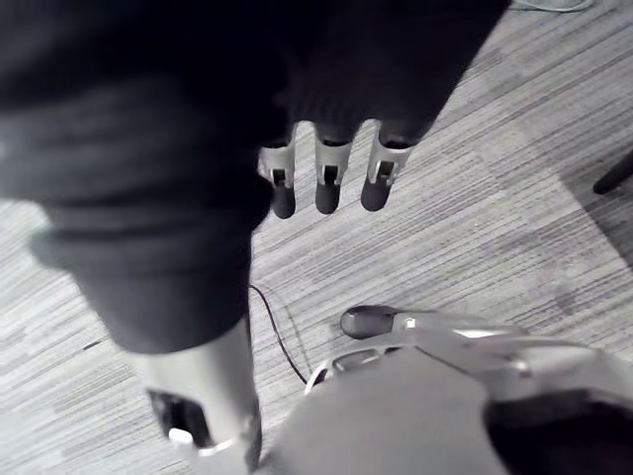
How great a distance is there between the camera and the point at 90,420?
0.702 metres

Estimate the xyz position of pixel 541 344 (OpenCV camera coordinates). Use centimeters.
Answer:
(16.8, 6.9, 21.6)

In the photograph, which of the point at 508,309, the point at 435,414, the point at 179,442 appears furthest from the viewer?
the point at 508,309

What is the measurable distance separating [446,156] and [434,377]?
1.795ft

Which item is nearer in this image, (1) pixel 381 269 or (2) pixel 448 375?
(2) pixel 448 375

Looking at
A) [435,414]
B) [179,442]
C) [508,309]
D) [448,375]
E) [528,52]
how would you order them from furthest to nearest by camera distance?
1. [528,52]
2. [508,309]
3. [448,375]
4. [435,414]
5. [179,442]

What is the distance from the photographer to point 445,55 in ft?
0.221

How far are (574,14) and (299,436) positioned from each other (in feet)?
2.824

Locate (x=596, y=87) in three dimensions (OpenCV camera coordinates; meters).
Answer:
(0.522, -0.296, 0.528)

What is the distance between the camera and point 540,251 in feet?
1.680

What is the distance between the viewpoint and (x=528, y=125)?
21.70 inches

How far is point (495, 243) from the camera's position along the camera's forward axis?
1.752 ft

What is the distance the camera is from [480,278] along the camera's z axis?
53.1 cm

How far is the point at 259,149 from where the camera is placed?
0.062 metres

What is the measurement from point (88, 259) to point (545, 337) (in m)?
0.619

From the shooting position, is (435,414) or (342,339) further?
(342,339)

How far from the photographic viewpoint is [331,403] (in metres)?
0.123

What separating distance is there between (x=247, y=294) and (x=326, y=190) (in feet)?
0.343

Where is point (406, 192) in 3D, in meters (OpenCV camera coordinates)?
(0.191, -0.115, 0.594)

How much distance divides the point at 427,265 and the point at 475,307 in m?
0.106

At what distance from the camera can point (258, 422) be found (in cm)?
8.5

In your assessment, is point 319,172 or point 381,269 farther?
point 381,269

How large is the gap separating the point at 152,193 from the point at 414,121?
0.262 ft
